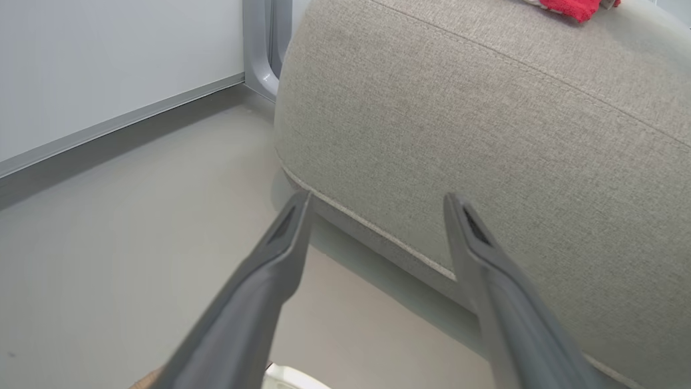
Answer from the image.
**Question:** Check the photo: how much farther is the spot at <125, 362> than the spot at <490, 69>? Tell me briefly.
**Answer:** 3.8 inches.

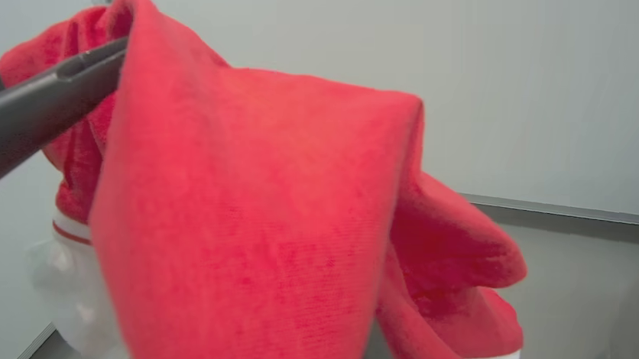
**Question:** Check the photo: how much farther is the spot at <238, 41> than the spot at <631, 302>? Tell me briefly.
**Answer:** 10.2 inches.

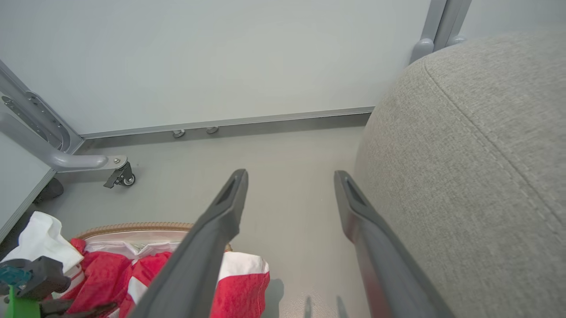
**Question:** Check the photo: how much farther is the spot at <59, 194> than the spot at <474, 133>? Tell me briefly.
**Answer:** 17.7 inches.

